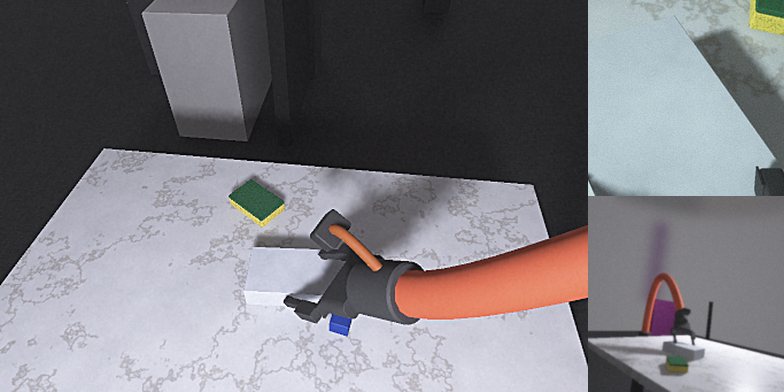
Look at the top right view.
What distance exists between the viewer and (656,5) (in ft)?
0.89

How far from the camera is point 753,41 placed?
26.0 cm

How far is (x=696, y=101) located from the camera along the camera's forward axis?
0.17 metres

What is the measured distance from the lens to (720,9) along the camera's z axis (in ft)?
0.90

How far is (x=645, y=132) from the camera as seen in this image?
0.529ft

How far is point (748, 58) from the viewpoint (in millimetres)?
249

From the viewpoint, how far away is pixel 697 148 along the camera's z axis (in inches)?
6.27
